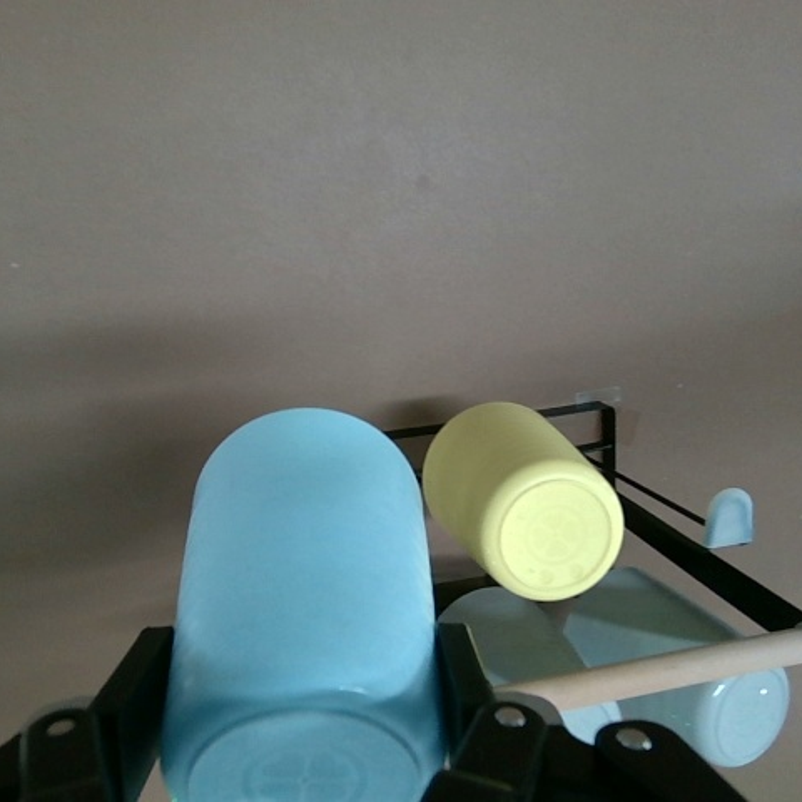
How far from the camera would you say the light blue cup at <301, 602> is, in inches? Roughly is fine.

5 inches

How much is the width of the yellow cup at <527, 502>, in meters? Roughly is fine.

0.06 meters

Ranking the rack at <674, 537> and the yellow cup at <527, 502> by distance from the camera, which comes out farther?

the rack

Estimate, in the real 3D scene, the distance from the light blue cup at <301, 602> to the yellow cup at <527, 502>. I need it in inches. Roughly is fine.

6 inches

